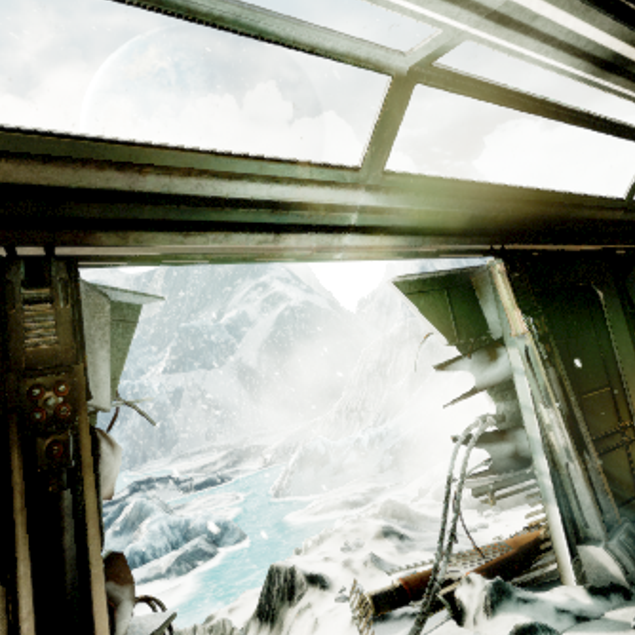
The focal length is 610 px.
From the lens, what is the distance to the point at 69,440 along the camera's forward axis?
2653 mm

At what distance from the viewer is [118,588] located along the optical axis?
3.38 meters

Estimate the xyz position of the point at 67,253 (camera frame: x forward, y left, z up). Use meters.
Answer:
(2.92, 1.12, 0.31)

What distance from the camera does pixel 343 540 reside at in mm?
7952

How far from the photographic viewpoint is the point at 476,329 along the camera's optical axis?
5506 mm

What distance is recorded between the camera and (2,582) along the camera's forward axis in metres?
2.54

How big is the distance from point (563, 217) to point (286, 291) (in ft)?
186

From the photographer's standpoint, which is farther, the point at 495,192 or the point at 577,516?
the point at 577,516

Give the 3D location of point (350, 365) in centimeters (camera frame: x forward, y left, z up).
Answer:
(5244, -306, -379)

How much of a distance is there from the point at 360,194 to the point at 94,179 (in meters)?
1.57

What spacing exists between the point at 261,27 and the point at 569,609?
438cm

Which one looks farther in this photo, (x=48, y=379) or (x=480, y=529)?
(x=480, y=529)

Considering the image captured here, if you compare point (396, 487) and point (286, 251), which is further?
point (396, 487)

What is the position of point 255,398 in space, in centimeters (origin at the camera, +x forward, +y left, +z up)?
(4979, 452, -594)

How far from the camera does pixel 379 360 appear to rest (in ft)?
95.8

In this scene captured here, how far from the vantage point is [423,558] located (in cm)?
715

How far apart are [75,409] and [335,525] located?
12656 millimetres

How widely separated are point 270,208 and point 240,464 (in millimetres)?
28219

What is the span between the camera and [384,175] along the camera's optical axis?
3.72 m

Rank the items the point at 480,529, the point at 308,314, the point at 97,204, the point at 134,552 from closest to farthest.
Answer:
the point at 97,204, the point at 480,529, the point at 134,552, the point at 308,314

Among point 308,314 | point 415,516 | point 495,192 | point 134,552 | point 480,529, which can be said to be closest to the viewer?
point 495,192

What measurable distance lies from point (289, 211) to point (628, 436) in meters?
4.09

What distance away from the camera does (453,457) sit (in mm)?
5247
